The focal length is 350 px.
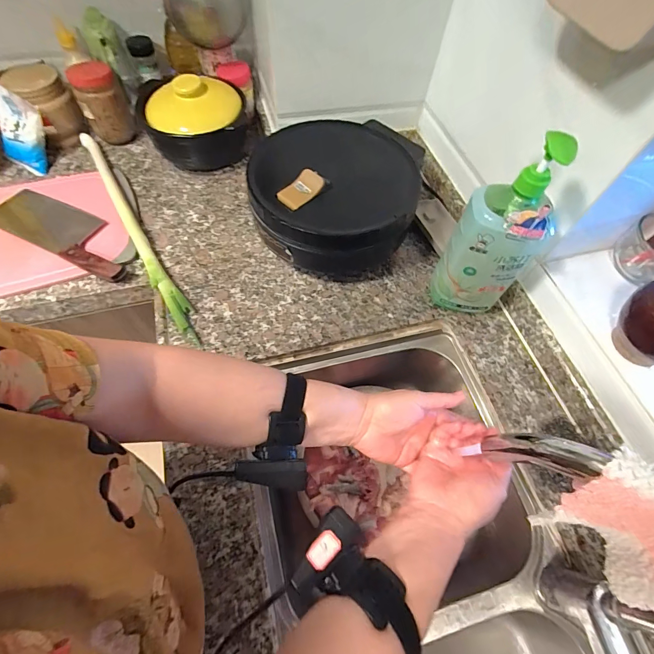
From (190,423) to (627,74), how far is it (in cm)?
58.2

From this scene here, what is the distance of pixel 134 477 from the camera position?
26.1 cm

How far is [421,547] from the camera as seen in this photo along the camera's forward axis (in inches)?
11.33

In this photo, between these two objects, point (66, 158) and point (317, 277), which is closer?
point (317, 277)

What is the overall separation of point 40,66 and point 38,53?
39mm

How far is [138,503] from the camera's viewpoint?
25.8 centimetres

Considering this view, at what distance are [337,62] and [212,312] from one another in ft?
1.81

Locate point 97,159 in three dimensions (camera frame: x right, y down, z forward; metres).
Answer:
(-0.505, -0.368, 0.762)

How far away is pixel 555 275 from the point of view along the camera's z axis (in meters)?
0.54

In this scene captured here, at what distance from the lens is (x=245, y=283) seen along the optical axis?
2.020 feet

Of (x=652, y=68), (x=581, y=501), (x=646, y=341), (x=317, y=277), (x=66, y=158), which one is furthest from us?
(x=66, y=158)

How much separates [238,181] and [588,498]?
30.21 inches

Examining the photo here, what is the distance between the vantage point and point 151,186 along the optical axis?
73.1 cm

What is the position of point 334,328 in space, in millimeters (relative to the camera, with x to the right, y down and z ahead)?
(13, 3, 580)

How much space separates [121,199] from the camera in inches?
27.66

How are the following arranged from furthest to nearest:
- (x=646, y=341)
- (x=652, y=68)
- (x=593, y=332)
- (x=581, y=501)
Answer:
1. (x=593, y=332)
2. (x=646, y=341)
3. (x=652, y=68)
4. (x=581, y=501)

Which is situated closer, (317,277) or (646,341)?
(646,341)

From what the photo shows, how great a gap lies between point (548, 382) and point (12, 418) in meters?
0.64

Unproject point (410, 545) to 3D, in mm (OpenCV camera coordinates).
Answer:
(70, 184, 291)

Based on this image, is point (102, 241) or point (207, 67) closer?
point (102, 241)

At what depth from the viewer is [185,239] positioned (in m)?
0.67

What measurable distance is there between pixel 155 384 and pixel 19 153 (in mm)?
786

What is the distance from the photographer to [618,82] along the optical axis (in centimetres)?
39.3
